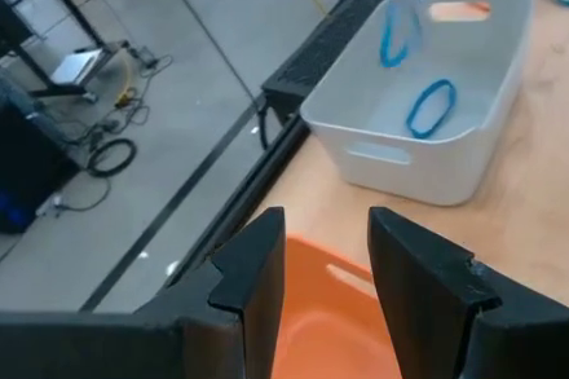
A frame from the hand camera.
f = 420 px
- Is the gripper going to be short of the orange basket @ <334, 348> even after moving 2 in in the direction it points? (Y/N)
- Y
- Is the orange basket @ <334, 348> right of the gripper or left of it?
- right
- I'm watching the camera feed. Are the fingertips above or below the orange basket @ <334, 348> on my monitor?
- above
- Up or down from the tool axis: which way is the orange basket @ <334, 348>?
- down
